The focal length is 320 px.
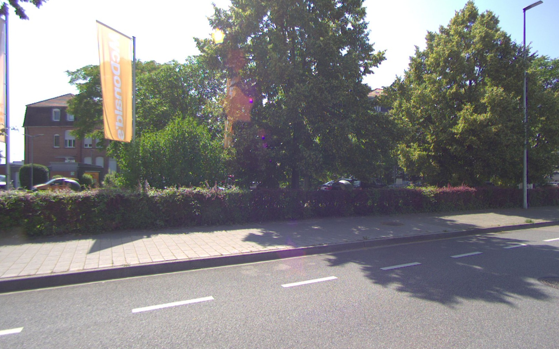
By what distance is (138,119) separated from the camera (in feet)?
47.0

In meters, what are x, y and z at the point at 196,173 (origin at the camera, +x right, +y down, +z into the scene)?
(-3.07, -0.05, 11.75)

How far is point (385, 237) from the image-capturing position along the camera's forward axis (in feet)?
25.4

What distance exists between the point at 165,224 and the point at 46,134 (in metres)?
57.1

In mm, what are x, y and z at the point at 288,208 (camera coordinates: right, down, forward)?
(290, 1034, 9991)

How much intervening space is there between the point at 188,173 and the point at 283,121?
418 cm

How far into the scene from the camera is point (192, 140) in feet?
33.9

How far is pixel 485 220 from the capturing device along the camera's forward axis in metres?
11.1

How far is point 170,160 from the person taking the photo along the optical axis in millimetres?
9626

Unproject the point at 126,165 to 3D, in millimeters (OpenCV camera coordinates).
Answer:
(-4786, -273, 9868)

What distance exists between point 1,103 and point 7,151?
1.39 meters

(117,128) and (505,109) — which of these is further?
(505,109)

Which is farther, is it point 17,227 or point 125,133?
point 125,133

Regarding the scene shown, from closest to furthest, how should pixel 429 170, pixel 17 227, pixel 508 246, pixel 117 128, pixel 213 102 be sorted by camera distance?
pixel 17 227, pixel 508 246, pixel 117 128, pixel 213 102, pixel 429 170

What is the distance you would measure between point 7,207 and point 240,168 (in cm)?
776

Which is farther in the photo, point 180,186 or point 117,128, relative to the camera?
point 117,128

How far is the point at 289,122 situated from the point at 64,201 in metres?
7.45

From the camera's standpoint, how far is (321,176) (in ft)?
54.0

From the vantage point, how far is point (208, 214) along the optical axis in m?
8.72

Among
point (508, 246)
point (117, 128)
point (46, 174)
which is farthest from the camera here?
point (46, 174)

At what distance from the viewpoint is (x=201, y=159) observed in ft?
34.2

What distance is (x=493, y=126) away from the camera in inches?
590

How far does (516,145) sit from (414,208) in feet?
26.4
